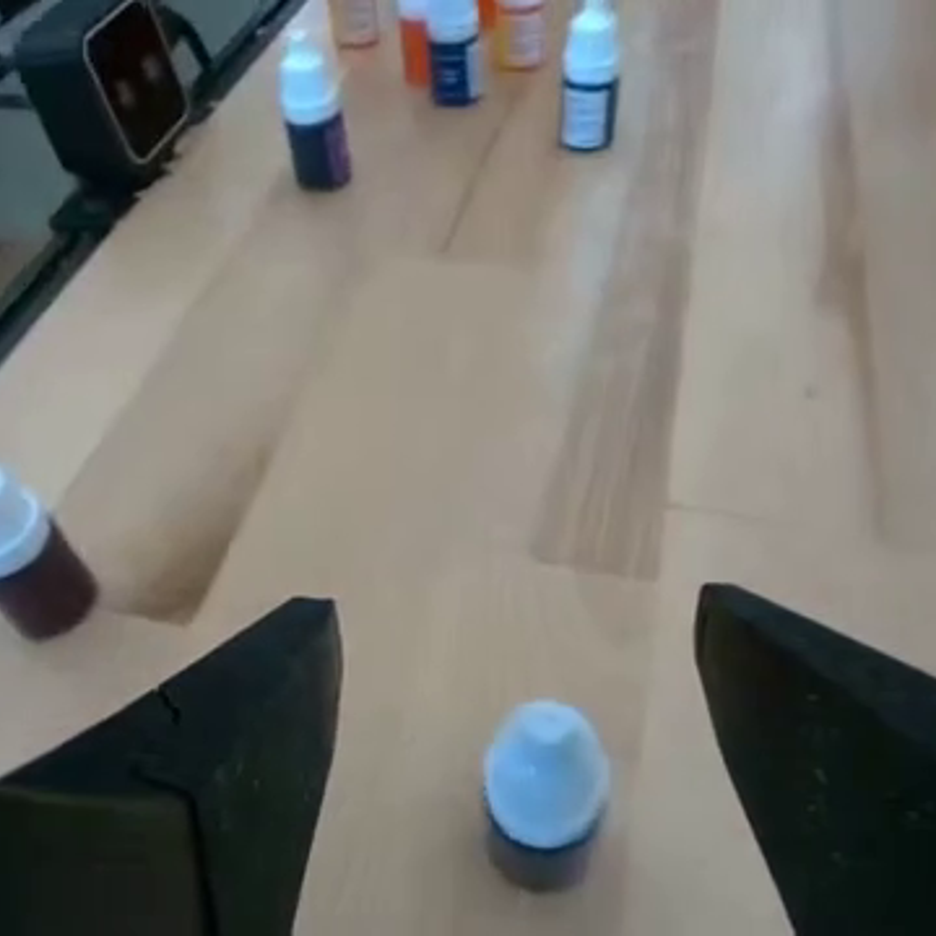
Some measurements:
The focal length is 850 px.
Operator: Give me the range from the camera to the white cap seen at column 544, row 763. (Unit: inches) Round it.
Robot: 5 inches
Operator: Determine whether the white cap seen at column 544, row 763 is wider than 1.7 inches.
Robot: no
